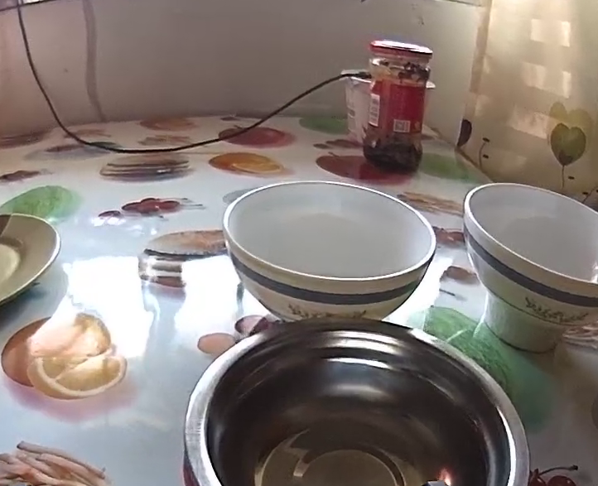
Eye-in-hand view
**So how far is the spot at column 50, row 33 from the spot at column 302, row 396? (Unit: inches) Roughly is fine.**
27 in

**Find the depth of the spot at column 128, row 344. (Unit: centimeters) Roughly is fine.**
27 cm

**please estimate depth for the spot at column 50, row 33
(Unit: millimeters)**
644 mm

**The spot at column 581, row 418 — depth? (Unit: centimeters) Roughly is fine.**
24 cm

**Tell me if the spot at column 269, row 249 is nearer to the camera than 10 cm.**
No

